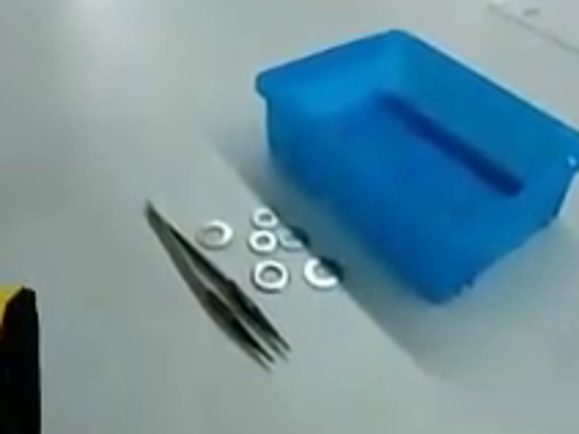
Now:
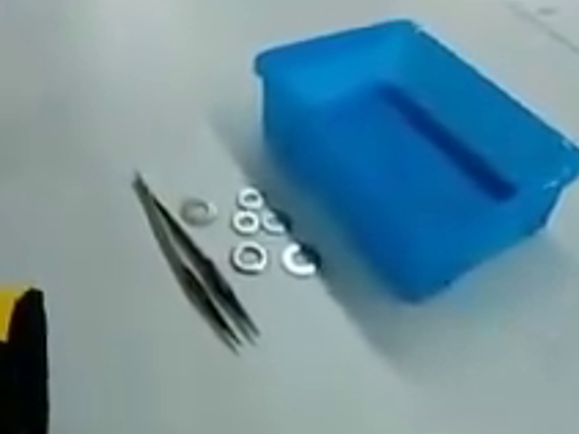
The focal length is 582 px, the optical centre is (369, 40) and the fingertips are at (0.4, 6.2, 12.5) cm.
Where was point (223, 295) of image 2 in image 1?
[250, 314]
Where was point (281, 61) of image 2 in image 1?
[281, 80]
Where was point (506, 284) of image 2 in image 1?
[523, 277]
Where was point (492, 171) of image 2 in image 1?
[499, 169]
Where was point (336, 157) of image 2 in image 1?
[346, 170]
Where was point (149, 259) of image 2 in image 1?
[171, 286]
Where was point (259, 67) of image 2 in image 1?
[260, 87]
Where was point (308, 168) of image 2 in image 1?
[318, 183]
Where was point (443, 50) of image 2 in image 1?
[441, 56]
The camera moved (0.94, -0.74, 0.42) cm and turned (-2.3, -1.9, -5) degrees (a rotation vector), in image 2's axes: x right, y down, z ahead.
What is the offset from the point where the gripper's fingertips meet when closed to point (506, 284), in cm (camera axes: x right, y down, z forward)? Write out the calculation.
Same point in image 1: (523, 277)
Lens distortion: significant, but it mostly cancels in the depth
Corrected for the turn = (523, 277) rotated by (2.3, 1.9, 5) degrees = (521, 265)
Parallax in y = 265 - 284 = -19 px
Pixels from centre = 265 - 40 = 225 px
Depth = (focal length * move down - pixels from centre * move ahead) / parallax = (582 * (-0.74) - 225 * 0.42) / (-19) = (-430.68 - 94.5) / (-19) = -525.18 / (-19) = 27.6 cm
Right of the camera ~ 7.1 cm
Down from the camera ~ 12.6 cm
From the fingertips = (right, down, depth) - fingertips = (7.1, 12.6, 27.6) - (0.4, 6.2, 12.5) = (6.7, 6.4, 15.1) cm
Between the fingers? no
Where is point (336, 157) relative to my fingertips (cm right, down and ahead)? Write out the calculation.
Same point in image 1: (346, 170)
Lens distortion: small
Corrected for the turn = (346, 170) rotated by (2.3, 1.9, 5) degrees = (355, 144)
Parallax in x = 355 - 336 = 19 px
Pixels from centre = 355 - 369 = -14 px
Depth = (focal length * move right - pixels from centre * move ahead) / parallax = (582 * 0.94 - (-14) * 0.42) / 19 = (547.08 - (-5.88)) / 19 = 552.96 / 19 = 29.1 cm
Right of the camera ~ -1.7 cm
Down from the camera ~ 6.0 cm
From the fingertips = (right, down, depth) - fingertips = (-1.7, 6.0, 29.1) - (0.4, 6.2, 12.5) = (-2.1, -0.2, 16.6) cm
Between the fingers? no
